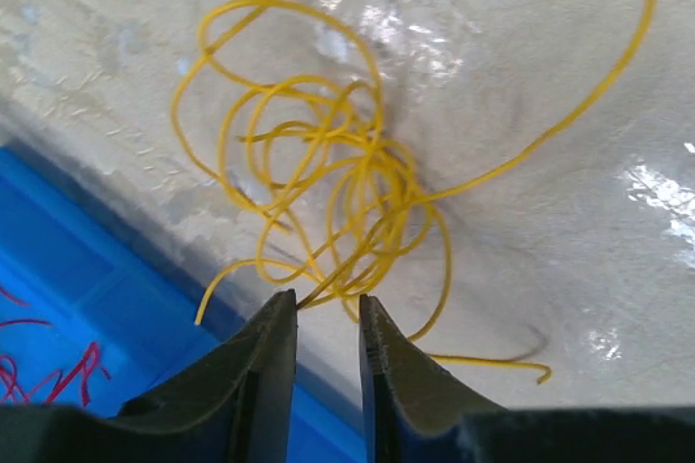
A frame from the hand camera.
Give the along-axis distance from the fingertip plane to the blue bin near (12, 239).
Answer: ~4.5 cm.
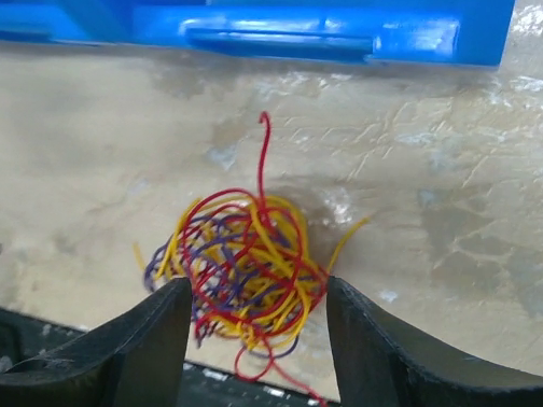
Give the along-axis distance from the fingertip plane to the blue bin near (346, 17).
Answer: ~6.2 cm.
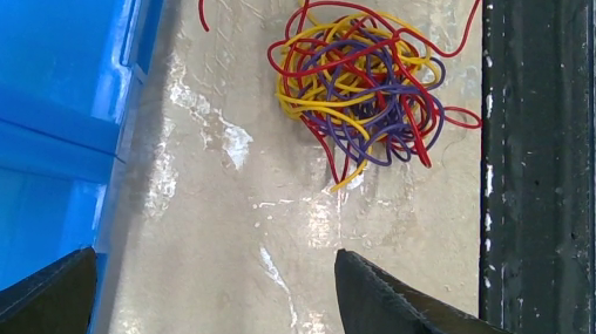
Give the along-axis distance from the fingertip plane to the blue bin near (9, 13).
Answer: ~15.6 cm.
